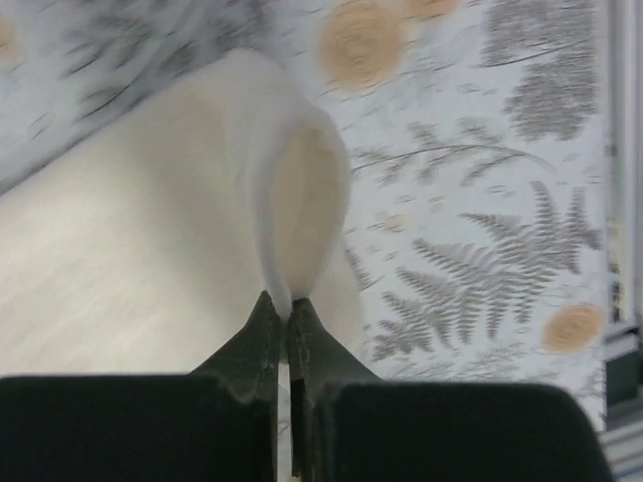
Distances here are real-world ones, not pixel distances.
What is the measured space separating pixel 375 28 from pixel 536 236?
156 millimetres

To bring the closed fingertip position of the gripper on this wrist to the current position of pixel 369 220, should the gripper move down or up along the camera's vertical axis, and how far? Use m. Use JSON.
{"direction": "up", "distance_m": 0.030}

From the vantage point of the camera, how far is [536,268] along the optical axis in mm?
281

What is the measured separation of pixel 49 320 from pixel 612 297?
36.3cm

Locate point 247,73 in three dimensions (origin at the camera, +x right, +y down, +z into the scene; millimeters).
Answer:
(-34, -76, 195)

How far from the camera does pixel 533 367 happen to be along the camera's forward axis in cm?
32.0

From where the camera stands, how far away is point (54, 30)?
175 millimetres

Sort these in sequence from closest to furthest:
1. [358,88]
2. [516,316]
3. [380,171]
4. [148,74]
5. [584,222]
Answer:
1. [148,74]
2. [358,88]
3. [380,171]
4. [584,222]
5. [516,316]

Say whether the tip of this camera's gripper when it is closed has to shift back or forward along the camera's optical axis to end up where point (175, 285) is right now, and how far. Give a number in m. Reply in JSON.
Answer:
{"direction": "forward", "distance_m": 0.085}

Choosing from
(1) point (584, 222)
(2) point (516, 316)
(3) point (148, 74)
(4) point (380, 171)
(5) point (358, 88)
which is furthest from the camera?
(2) point (516, 316)

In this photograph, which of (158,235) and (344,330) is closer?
(158,235)

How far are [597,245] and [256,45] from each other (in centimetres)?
23.6

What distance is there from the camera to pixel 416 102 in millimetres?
219

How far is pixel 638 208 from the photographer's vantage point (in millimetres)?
278

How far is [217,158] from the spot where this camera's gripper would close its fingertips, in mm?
89

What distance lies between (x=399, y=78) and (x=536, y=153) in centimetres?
9.0

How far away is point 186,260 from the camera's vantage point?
22.8 centimetres

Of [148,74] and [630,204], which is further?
[630,204]

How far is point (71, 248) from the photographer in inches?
8.40

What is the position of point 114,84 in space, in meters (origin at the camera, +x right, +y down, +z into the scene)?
(-0.093, -0.070, 0.189)

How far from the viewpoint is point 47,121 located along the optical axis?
0.19 metres

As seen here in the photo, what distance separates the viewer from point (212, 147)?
0.20 metres

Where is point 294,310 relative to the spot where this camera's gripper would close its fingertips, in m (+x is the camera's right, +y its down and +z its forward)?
(0.005, 0.000, -0.031)

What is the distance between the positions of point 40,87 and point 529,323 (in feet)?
1.03

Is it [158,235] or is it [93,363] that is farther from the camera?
[93,363]

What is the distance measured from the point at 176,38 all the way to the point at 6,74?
0.247 ft

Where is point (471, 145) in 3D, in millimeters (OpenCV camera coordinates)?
(78, -50, 235)
